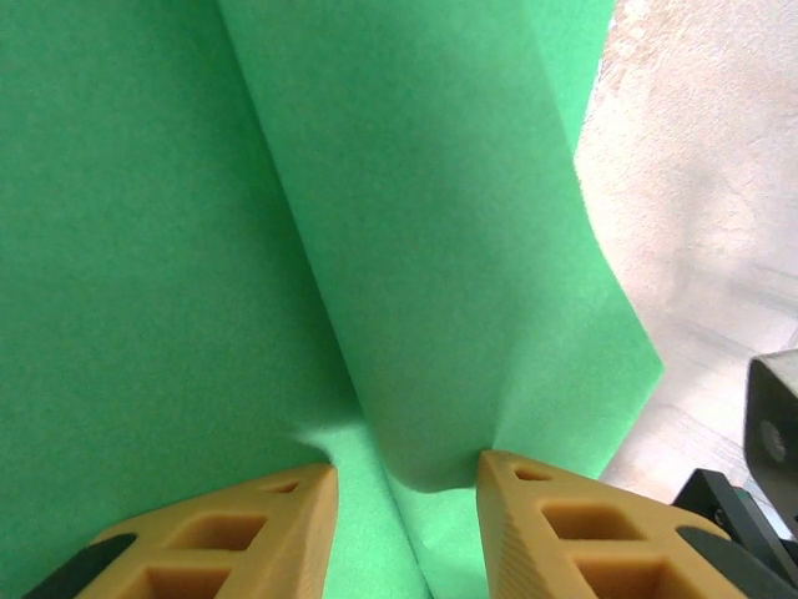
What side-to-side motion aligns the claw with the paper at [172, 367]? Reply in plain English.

1.2 inches to the left, approximately.

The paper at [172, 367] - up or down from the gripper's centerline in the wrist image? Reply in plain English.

Camera frame says up.

